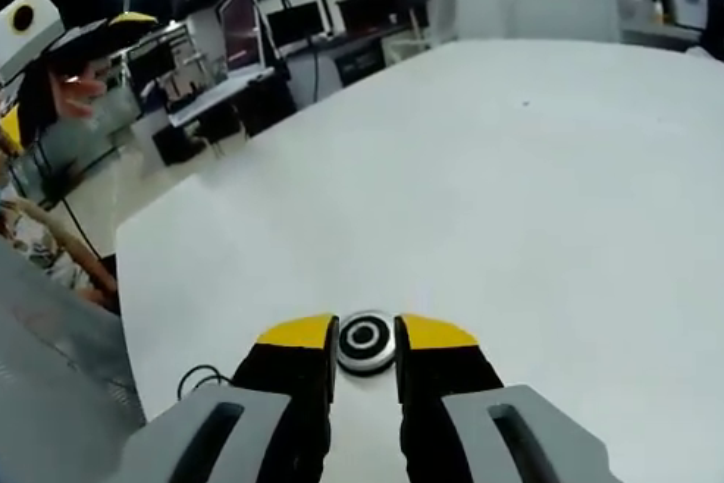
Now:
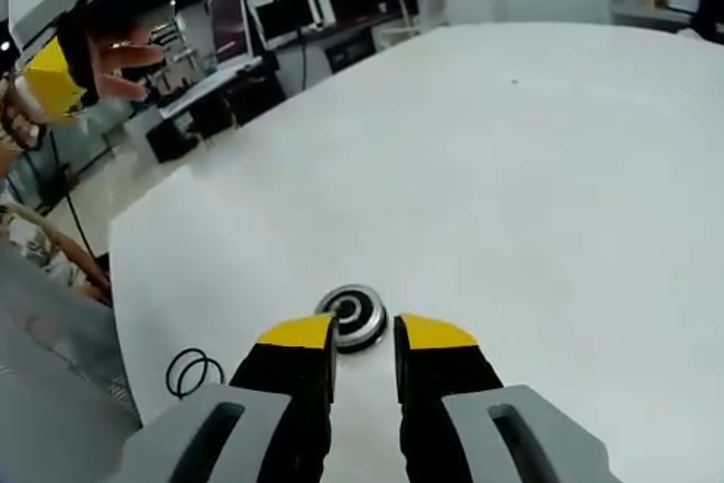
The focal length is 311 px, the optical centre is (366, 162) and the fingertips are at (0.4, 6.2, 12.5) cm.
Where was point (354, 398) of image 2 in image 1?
[367, 419]
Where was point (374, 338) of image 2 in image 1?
[390, 363]
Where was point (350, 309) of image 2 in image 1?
[367, 335]
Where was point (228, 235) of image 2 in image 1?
[239, 250]
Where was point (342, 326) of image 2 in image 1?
[360, 351]
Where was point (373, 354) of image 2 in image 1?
[387, 377]
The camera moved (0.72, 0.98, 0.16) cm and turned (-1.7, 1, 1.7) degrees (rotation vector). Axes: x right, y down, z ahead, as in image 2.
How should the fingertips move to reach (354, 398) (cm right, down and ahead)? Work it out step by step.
Same point in image 1: (367, 419)
Lens distortion: too large to triangulate
Depth ~ 13.1 cm
Right of the camera ~ -0.6 cm
Down from the camera ~ 12.6 cm
From the fingertips = (right, down, depth) - fingertips = (-0.6, 12.6, 13.1) - (0.4, 6.2, 12.5) = (-1.0, 6.4, 0.6) cm
Between the fingers? no
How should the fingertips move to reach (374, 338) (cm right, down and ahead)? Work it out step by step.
Same point in image 1: (390, 363)
Lens distortion: too large to triangulate
Depth ~ 15.3 cm
Right of the camera ~ 0.4 cm
Down from the camera ~ 9.8 cm
From the fingertips = (right, down, depth) - fingertips = (0.4, 9.8, 15.3) - (0.4, 6.2, 12.5) = (0.0, 3.6, 2.8) cm
Between the fingers? no
